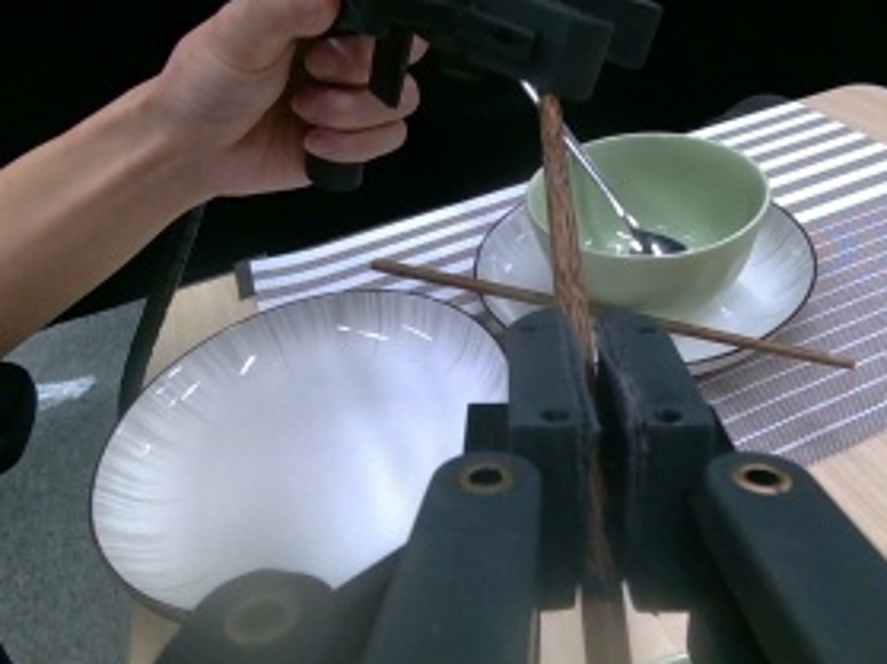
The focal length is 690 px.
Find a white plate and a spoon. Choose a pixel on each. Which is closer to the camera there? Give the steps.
White plate: at (284, 440), depth ≈ 32.8 cm
Spoon: at (650, 236), depth ≈ 37.9 cm
Depths: 32.8 < 37.9
Answer: white plate
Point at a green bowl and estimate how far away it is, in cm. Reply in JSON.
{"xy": [691, 189], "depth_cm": 38.8}
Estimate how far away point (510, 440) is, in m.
0.080
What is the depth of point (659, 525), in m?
0.079
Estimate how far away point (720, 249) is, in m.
0.306
